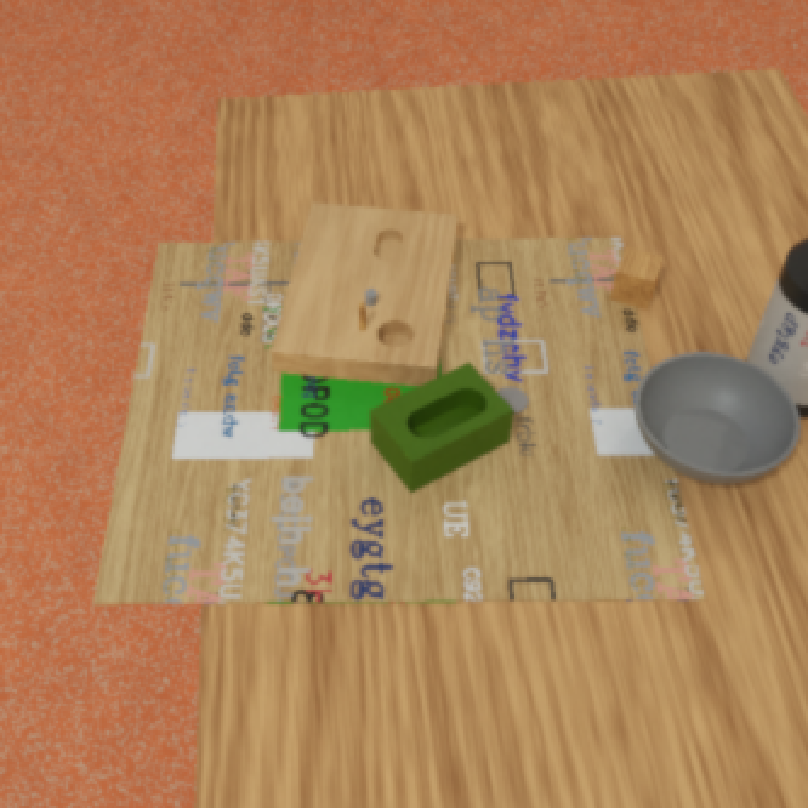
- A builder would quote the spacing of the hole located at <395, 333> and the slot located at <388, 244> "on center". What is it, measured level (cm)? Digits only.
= 9.5
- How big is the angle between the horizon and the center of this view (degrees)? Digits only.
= 50
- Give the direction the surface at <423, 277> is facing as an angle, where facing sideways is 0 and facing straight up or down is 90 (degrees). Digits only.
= 90
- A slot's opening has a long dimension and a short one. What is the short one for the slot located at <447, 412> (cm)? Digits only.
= 2.5
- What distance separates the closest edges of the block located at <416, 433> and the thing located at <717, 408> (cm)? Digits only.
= 7.9
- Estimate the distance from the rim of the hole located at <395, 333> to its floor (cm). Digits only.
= 1.4
